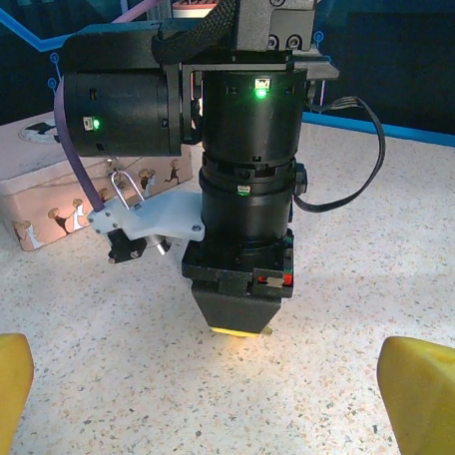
Teleop check — nudging the hand 120mm forward, would it still be short of the pink box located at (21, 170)? (Y/N) Answer: Y.
Looking at this frame, should the TCP go left to align with the pink box? (Y/N) Answer: Y.
